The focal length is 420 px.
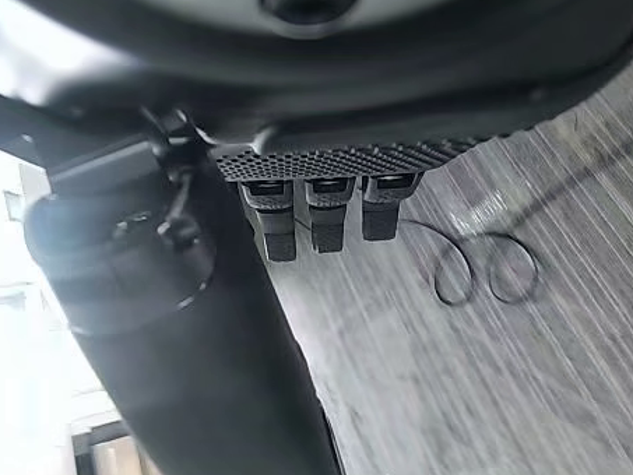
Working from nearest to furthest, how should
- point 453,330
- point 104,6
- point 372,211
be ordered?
point 104,6 → point 372,211 → point 453,330

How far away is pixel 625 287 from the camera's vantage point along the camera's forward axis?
0.617 meters

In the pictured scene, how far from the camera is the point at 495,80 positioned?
0.189 ft

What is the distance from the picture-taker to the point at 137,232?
58 millimetres

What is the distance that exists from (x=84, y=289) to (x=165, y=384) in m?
0.020

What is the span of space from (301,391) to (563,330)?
725 millimetres

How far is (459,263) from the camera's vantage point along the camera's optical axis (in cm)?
83.0

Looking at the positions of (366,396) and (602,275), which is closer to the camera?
(602,275)

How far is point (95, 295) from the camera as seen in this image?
0.192 ft

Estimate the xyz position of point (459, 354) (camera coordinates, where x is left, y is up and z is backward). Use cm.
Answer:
(-27.8, -23.2, -83.9)

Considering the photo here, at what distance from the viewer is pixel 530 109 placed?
0.062m

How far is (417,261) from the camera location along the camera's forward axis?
915 millimetres

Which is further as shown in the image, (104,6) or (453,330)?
(453,330)

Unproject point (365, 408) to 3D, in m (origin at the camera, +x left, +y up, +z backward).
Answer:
(-0.129, -0.455, -1.088)

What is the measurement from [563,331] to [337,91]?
2.461 ft

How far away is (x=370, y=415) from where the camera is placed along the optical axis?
3.519ft

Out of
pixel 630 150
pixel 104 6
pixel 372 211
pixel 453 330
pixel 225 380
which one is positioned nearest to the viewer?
pixel 104 6

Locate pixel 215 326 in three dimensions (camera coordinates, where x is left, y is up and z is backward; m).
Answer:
(0.016, -0.014, -0.064)

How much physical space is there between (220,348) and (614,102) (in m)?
0.715

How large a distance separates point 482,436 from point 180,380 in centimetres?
89.0

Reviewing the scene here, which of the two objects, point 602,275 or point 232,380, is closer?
point 232,380

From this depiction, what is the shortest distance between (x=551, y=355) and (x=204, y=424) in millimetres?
760

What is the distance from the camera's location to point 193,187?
0.061 m
